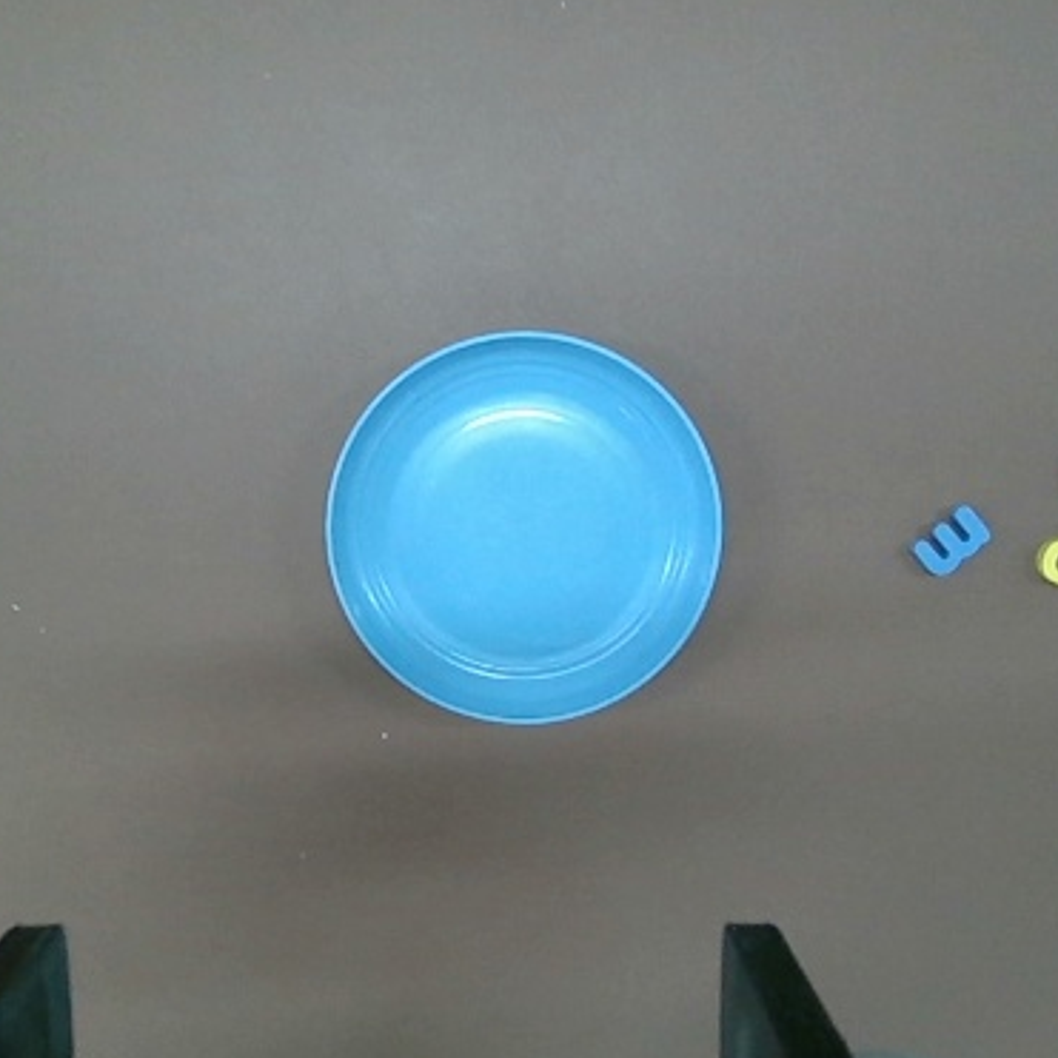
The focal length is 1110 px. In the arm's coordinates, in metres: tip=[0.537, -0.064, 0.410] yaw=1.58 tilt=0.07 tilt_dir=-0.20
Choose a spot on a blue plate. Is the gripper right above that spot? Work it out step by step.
Blue plate: pixel (526, 489)
Going straight down, the gripper lands at: (460, 526)
Offset right in the picture ≈ 0.034 m
Offset up in the picture ≈ 0.019 m
Picture right, in the arm's axes = (cos(yaw), sin(yaw)) = (cos(1.58), sin(1.58)) = (-0.009, 1.000)
Picture up, in the arm's axes = (-sin(yaw), cos(yaw)) = (-1.000, -0.009)
Move = offset right * picture right + offset up * picture up = 0.034 * (-0.009, 1.000) + 0.019 * (-1.000, -0.009) = (-0.019, 0.034) m
Target = tip + move = (0.537, -0.064) + (-0.019, 0.034) = (0.518, -0.030) m
Distance to move = sqrt((-0.019)^2 + 0.034^2) = 0.039 m
Lined up (within 0.02 m)? 0.039 >= 0.02, so no
